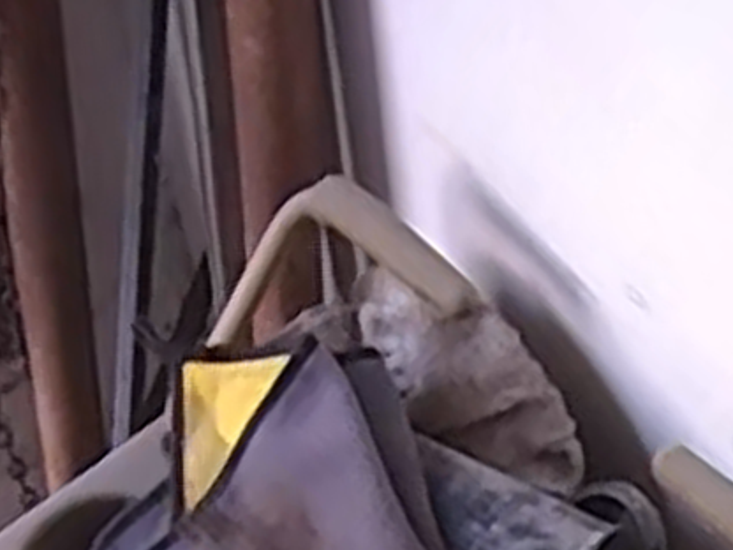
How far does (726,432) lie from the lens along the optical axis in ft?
2.098

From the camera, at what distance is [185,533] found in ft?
2.277

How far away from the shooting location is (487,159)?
72.8 centimetres

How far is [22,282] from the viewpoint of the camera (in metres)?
0.987

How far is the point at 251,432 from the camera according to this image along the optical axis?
0.689 meters

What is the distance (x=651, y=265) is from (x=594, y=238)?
0.129 ft

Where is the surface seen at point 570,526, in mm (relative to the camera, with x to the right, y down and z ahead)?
(97, 119, 634)

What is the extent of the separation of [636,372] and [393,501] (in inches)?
5.56

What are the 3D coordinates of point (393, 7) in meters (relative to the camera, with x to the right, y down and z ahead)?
(0.016, -0.141, 0.737)

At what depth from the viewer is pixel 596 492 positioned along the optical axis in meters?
0.710

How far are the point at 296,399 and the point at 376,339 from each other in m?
0.093

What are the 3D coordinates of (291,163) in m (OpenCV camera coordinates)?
(-0.042, -0.065, 0.824)

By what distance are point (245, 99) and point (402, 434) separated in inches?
9.32

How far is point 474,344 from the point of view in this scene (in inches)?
28.84

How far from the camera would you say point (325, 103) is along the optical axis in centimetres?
79.8

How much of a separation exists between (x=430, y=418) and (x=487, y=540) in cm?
10.5

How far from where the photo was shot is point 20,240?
0.956 m

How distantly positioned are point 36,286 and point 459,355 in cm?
37.9
